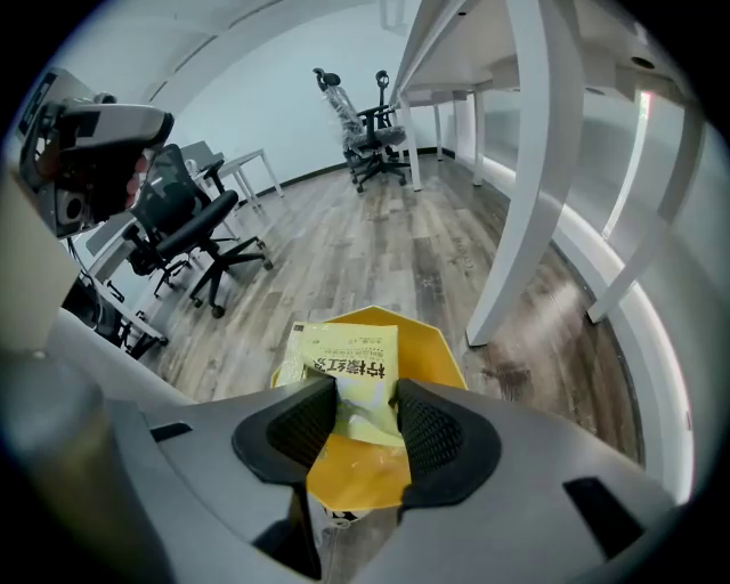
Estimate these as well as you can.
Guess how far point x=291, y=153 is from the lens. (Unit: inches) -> Roughly 90.6 inches
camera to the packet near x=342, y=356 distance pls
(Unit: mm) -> Roughly 118 millimetres
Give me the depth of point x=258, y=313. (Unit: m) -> Roughly 0.718 metres
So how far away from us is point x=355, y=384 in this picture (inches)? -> Roughly 4.2 inches
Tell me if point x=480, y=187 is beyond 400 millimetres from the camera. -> Yes
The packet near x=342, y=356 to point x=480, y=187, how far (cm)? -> Roughly 156.6 centimetres
